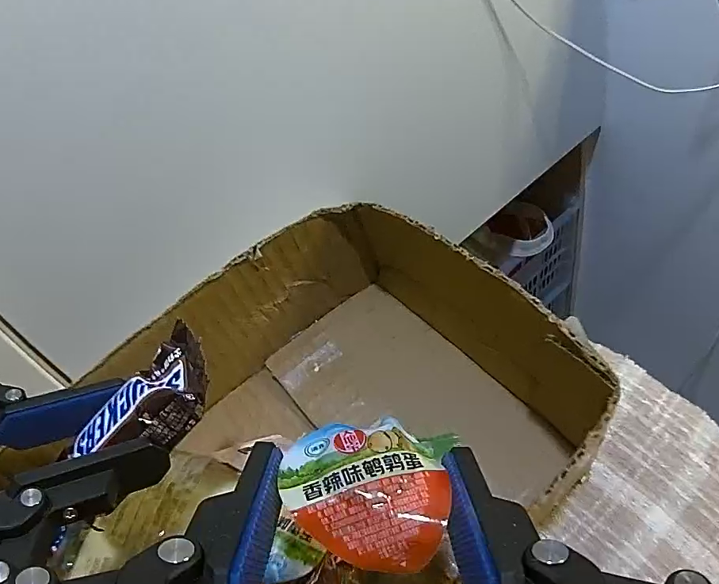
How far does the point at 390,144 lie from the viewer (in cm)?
36.1

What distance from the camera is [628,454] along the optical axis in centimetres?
18.1

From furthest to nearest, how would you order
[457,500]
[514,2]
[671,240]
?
[671,240], [514,2], [457,500]

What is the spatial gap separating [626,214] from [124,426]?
0.670 m

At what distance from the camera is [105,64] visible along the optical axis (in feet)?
0.681

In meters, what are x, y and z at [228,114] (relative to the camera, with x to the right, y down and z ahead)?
(-0.076, -0.106, 0.269)

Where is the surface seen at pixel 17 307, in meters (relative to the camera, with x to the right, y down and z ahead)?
(-0.194, 0.004, 0.230)

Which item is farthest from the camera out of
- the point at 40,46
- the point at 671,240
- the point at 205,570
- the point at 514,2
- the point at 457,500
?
the point at 671,240

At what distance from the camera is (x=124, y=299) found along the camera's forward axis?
0.278m

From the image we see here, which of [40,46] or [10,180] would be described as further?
[10,180]

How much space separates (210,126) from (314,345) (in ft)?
0.461

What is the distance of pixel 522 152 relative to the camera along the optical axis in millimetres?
477

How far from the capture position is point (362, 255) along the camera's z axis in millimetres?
267

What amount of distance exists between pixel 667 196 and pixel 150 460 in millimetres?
635

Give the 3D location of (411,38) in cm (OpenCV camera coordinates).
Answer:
(3.7, -18.6, 32.2)

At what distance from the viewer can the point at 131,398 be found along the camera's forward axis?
0.148m

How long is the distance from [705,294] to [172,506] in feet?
2.231

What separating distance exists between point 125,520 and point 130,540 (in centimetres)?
1.1

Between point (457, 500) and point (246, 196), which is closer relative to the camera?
point (457, 500)

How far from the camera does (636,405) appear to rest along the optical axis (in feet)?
0.636

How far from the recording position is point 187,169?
0.268 metres

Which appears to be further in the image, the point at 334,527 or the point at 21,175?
the point at 21,175

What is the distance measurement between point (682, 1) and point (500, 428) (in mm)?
481
